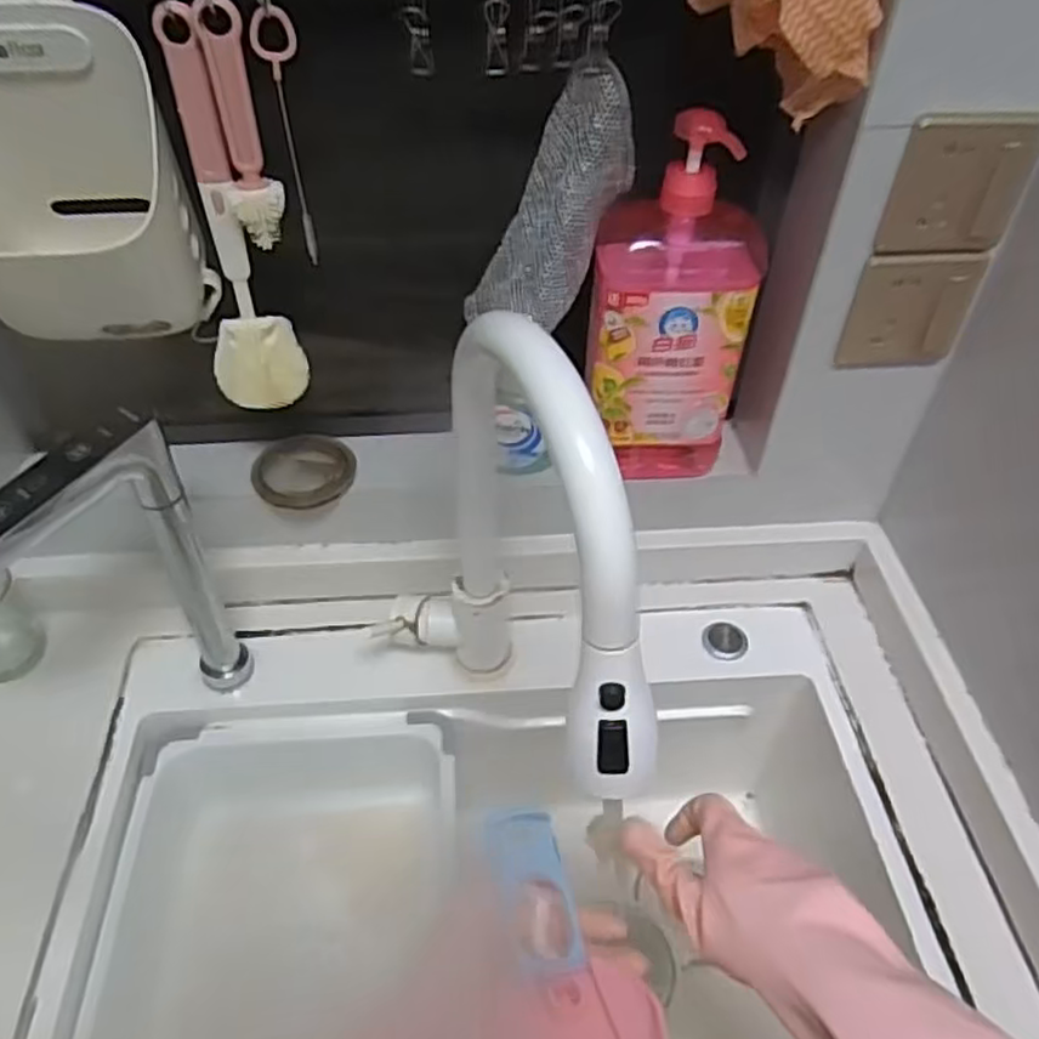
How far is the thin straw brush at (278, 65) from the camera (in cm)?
50.5
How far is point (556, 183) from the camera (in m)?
0.55
